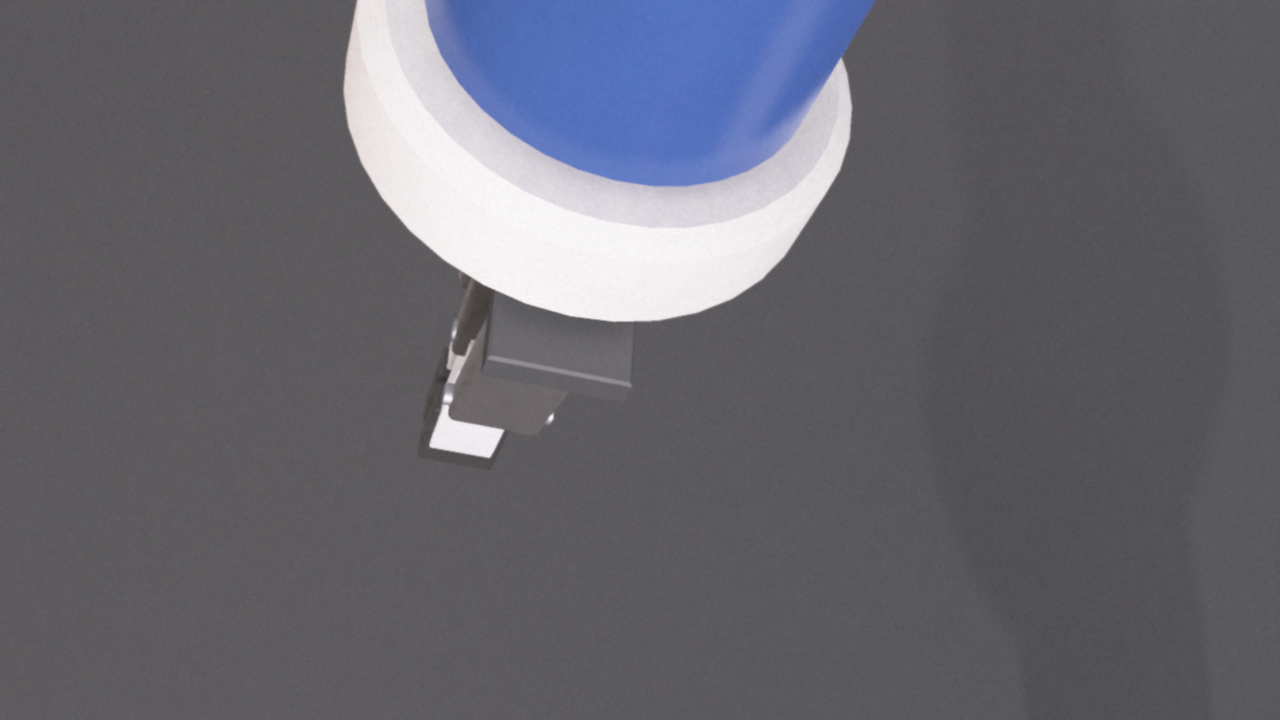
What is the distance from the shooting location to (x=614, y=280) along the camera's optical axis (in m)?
0.23

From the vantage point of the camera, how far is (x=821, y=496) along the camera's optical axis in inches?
28.18

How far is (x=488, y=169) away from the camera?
0.715ft

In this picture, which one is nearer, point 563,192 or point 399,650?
point 563,192

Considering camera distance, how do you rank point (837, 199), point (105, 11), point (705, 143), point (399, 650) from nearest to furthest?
point (705, 143) → point (399, 650) → point (837, 199) → point (105, 11)

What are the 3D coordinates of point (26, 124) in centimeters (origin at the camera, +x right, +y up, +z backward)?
(-33.3, 12.8, -81.2)

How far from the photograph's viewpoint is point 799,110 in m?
0.22

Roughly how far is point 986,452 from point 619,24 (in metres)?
0.57

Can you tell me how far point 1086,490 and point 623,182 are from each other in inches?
21.58

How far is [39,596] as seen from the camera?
0.69m

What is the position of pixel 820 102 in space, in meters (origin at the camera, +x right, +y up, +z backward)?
(0.029, 0.042, -0.244)

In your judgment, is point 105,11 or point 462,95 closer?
point 462,95

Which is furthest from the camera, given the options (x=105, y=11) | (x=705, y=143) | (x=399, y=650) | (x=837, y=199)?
(x=105, y=11)

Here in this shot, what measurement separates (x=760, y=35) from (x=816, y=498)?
0.54 metres

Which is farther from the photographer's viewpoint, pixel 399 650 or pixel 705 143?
pixel 399 650

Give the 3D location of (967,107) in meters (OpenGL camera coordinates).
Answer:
(0.181, 0.139, -0.827)

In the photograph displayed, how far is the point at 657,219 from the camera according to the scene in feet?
0.73

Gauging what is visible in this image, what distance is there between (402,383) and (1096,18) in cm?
44.8

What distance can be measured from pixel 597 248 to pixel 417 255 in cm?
56.8

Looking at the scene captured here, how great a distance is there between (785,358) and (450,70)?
0.54 m

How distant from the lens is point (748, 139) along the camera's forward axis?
218 millimetres

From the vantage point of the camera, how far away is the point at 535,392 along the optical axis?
27.4 cm

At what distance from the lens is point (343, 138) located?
0.81 metres
